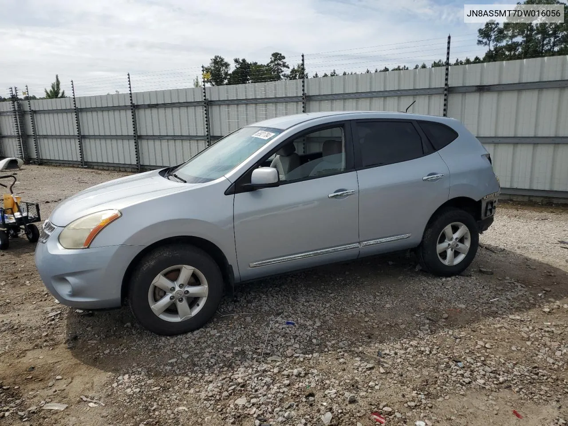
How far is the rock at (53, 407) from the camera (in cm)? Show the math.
Opposite edges: (43, 405), (67, 407)
Real size ≈ 15.5 cm
Size in pixels = √((67 - 43)² + (407 - 405)²) = 24 px
Focal length ≈ 440 px
Distance from the camera = focal length × real size / size in pixels = 440 × 15.5 / 24 = 284.2 cm
